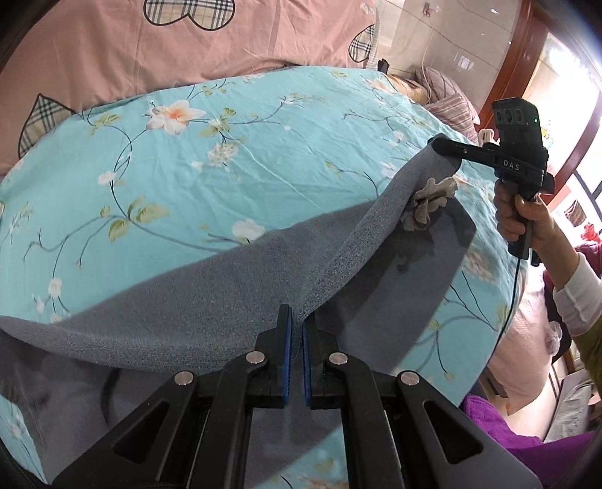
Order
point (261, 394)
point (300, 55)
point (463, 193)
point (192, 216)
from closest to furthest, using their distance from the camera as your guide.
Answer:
1. point (261, 394)
2. point (192, 216)
3. point (463, 193)
4. point (300, 55)

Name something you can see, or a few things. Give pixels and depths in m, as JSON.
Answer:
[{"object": "turquoise flowered bedspread", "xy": [233, 158], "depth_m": 0.286}, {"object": "striped pillow", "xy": [452, 102], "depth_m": 0.922}, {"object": "pale crocheted flower", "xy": [433, 203], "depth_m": 0.213}]

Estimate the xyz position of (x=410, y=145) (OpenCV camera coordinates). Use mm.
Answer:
(221, -207, 382)

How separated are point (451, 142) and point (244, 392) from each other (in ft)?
1.078

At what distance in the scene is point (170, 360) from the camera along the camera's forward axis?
143 mm

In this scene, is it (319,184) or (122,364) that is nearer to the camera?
(122,364)

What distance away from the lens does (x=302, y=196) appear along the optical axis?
269 millimetres

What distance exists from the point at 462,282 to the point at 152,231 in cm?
38.4

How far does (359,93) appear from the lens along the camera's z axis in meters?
0.490

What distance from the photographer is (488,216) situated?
0.306 metres

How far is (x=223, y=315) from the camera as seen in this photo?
17.2 centimetres

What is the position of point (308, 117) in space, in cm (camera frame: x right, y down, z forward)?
(2.1, -25.0, 38.2)

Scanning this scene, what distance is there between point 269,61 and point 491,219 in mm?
649

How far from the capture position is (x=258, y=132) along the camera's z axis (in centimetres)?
33.3

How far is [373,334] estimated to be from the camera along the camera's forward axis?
0.651ft

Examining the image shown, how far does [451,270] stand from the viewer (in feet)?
0.793

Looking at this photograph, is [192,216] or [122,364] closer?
[122,364]

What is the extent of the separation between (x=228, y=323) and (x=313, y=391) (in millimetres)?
116
